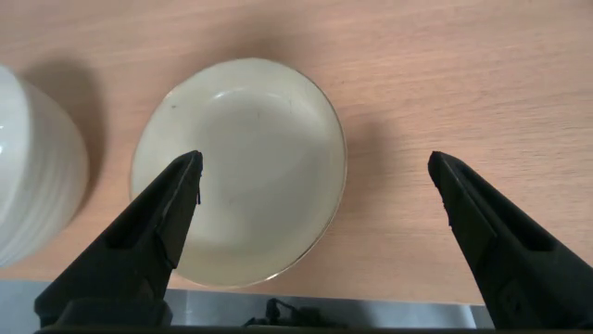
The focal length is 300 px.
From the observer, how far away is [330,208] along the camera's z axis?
0.179 meters

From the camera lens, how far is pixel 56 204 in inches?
7.92

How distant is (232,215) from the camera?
202 mm

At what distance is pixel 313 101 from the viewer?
192 mm

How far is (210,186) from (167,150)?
0.131 feet

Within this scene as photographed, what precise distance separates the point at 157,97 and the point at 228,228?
0.417 feet

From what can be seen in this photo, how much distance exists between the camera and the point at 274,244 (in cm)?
18.7

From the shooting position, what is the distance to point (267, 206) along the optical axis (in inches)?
7.75

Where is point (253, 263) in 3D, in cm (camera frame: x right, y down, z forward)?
(-2.5, 5.9, 18.5)

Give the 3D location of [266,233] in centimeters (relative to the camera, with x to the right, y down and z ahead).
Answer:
(-1.8, 4.2, 19.2)

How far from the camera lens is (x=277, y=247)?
186 millimetres

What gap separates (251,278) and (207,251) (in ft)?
0.124

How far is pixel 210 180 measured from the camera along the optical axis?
211 millimetres

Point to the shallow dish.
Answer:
[240, 172]
